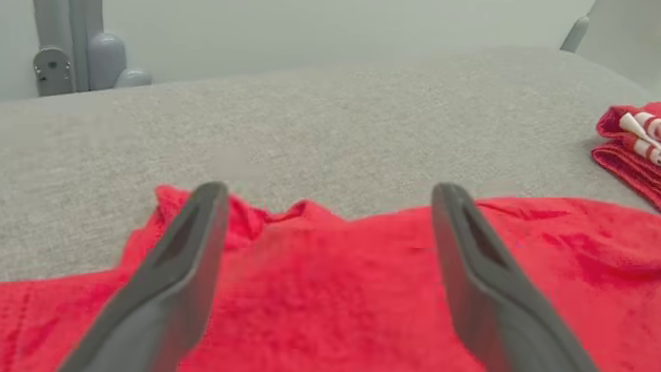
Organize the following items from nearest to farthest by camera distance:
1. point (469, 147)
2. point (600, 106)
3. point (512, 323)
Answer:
point (512, 323), point (469, 147), point (600, 106)

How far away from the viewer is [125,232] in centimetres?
22.3

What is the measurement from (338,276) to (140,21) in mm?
528

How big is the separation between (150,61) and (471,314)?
2.073ft

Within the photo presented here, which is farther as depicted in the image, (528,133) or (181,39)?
(181,39)

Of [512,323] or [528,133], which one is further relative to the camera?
[528,133]

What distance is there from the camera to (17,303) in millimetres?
171

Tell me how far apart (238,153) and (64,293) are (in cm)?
12.9

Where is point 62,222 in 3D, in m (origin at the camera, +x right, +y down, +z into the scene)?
(-0.117, 0.016, 0.220)

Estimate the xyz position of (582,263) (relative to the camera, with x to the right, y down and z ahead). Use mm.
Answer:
(110, 34, 227)

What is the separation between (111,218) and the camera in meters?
0.23

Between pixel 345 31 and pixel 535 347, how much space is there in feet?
2.45

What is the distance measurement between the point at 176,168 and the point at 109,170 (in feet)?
0.11

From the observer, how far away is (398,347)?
0.558 ft

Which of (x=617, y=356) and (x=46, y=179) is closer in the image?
(x=617, y=356)

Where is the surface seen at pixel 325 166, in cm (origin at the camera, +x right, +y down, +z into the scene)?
(-0.3, -1.1, 29.6)

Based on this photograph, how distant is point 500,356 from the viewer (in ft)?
0.25

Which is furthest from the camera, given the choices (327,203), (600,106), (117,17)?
(117,17)

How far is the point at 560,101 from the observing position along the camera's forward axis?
460 mm

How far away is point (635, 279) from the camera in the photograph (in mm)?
222

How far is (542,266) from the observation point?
0.731 feet

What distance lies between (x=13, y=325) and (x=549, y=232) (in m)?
0.22

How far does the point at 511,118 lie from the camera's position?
0.41 meters
